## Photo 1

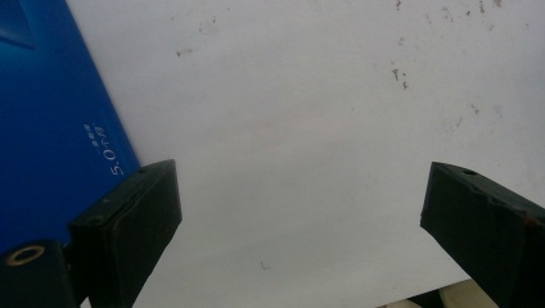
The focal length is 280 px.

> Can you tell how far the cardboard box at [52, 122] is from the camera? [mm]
133 mm
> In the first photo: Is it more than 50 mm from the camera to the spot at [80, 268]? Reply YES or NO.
YES
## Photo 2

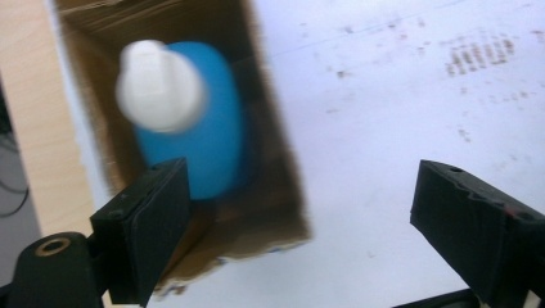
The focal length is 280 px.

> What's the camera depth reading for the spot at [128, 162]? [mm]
171 mm
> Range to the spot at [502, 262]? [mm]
62 mm
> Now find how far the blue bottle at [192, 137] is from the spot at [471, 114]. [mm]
301 mm
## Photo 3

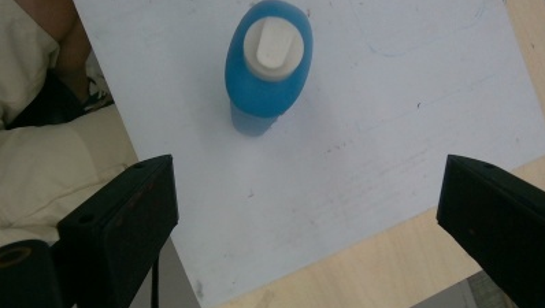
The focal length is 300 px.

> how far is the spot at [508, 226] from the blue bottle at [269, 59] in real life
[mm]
117 mm
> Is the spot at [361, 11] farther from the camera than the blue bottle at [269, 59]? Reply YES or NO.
YES
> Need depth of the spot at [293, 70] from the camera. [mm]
157 mm
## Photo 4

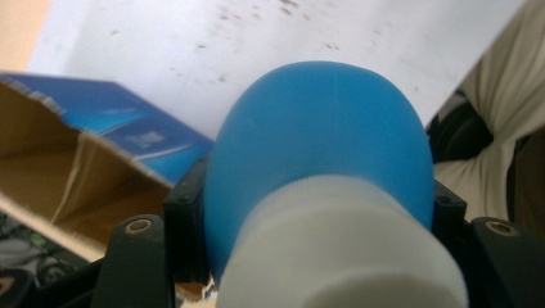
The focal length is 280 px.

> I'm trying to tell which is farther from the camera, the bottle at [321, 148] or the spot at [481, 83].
The spot at [481, 83]
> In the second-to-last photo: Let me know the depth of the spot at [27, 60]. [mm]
429 mm
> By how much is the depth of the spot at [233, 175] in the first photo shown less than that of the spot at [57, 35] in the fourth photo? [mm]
177 mm
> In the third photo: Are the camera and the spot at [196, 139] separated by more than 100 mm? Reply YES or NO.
YES
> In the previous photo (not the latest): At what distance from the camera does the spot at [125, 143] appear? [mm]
422 mm
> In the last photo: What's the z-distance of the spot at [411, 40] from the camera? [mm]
340 mm
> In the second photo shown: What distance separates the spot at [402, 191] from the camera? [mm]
298 mm
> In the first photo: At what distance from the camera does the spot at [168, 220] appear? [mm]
89 mm
